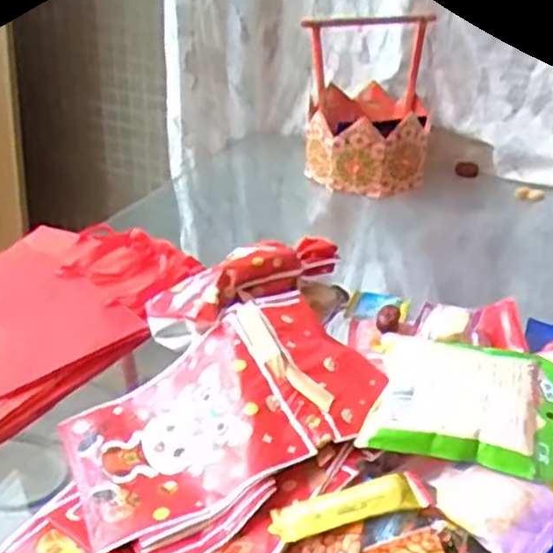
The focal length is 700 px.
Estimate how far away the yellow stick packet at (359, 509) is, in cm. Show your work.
Edge pixels: (268, 530), (423, 488)
Physical size: about 11.0 cm
Size in pixels = sqrt((423 - 268)^2 + (530 - 488)^2) = 161 px
Depth = focal length * physical size / size in pixels = 700 * 11.0 / 161 = 47.8 cm
